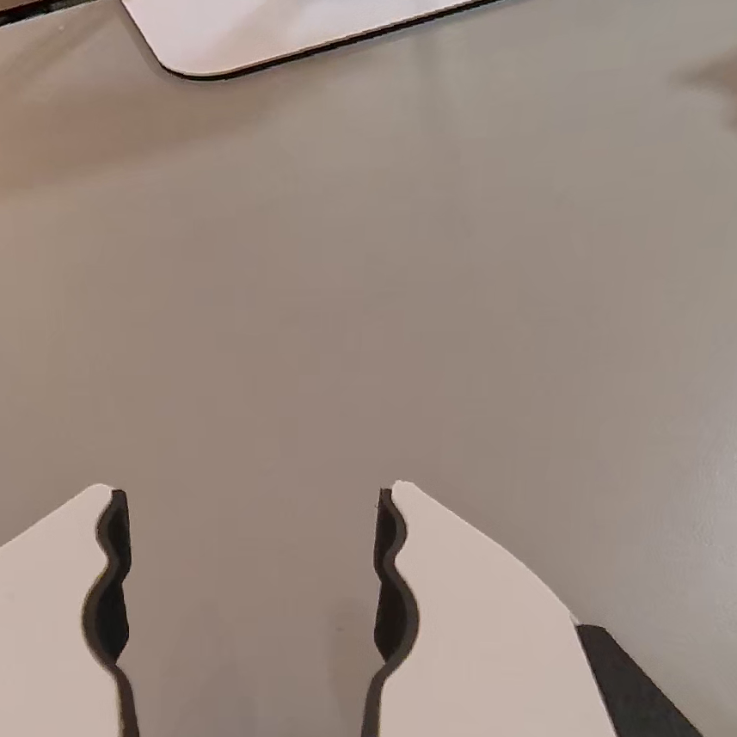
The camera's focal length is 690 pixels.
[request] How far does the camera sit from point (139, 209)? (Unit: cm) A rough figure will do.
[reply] around 31 cm
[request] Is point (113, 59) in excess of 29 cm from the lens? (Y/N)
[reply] Y
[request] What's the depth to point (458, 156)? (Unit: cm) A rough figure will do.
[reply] around 34 cm
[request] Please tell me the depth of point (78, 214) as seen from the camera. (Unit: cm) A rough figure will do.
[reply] around 30 cm
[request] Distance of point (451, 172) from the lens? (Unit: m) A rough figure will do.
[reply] around 0.33 m
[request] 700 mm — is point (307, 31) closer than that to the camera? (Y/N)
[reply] Y
